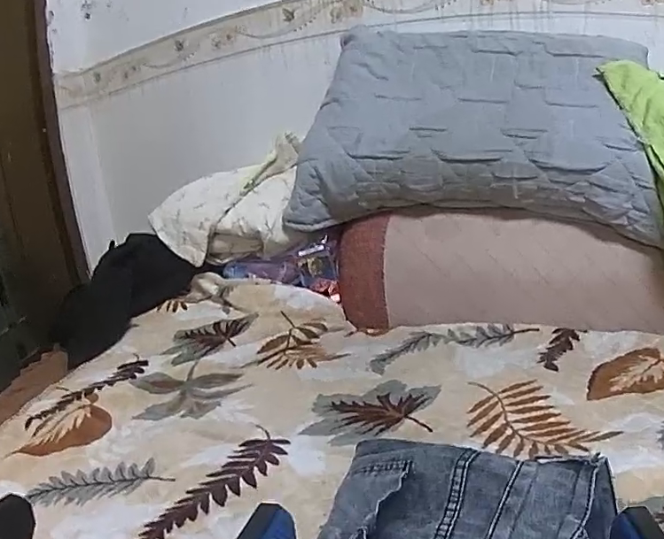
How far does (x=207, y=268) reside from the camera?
100.1cm

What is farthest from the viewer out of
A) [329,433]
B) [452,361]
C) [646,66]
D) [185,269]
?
[185,269]

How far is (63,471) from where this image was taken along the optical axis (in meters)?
0.570

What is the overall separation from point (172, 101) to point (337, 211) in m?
0.642

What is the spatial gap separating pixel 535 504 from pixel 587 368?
1.034 ft

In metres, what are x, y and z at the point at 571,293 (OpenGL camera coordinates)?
(0.338, -0.028, -0.723)

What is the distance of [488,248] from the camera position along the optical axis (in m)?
0.780

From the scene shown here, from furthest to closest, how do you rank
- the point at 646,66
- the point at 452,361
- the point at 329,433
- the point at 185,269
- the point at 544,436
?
the point at 185,269
the point at 646,66
the point at 452,361
the point at 329,433
the point at 544,436

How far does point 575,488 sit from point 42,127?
144.4cm

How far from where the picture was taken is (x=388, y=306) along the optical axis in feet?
2.783

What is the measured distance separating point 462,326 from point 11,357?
111.0cm

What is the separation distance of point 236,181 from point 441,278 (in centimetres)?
42.8

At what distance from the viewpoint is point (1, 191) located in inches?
46.84

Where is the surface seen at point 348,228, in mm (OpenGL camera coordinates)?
(27, 67, -900)

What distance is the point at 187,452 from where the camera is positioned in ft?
1.899

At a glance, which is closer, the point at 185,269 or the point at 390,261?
the point at 390,261

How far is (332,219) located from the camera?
0.892 m

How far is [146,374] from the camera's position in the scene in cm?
76.1

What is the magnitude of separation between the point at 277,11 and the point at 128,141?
524 millimetres

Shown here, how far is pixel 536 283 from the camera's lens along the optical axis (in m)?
0.746

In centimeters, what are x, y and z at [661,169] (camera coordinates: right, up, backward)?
(42.0, 14.9, -61.5)

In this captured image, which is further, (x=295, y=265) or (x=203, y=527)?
(x=295, y=265)

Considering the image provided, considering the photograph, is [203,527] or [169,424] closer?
[203,527]
